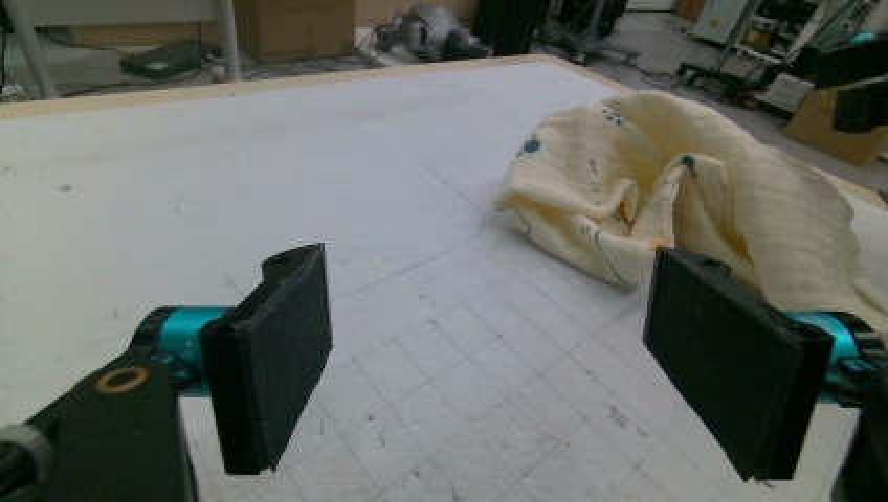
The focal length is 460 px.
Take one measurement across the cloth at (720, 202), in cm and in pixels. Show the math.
Actual size: about 17.3 cm
Edge pixels: (512, 164), (850, 226)
Apparent size = sqrt((850 - 512)^2 + (226 - 164)^2) = 344 px
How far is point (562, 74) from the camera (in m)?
0.538
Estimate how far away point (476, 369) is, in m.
0.182
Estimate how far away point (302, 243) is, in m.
0.225
